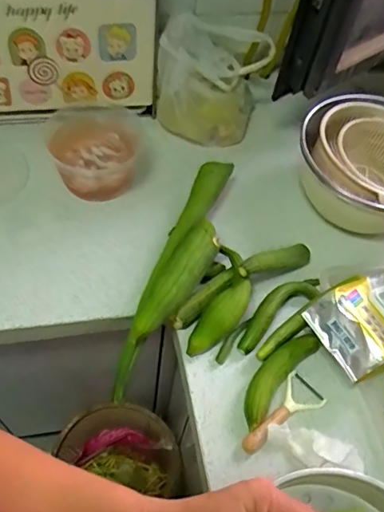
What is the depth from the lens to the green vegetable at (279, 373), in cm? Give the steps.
Edges: (311, 332), (245, 419)
Actual size across the view ≈ 15.3 cm
Size in the image = √((311 - 245)² + (419 - 332)²) = 109 px
Focal length ≈ 470 px
Distance = focal length × actual size / size in the image = 470 × 15.3 / 109 = 66.0 cm
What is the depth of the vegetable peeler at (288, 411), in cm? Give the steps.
Edges: (243, 449), (326, 400)
Actual size across the view ≈ 13.1 cm
Size in the image = √((326 - 243)² + (449 - 400)²) = 96 px
Distance = focal length × actual size / size in the image = 470 × 13.1 / 96 = 64.1 cm
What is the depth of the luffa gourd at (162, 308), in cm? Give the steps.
Edges: (215, 231), (113, 389)
Actual size across the view ≈ 27.1 cm
Size in the image = √((215 - 113)² + (389 - 231)²) = 188 px
Distance = focal length × actual size / size in the image = 470 × 27.1 / 188 = 67.8 cm
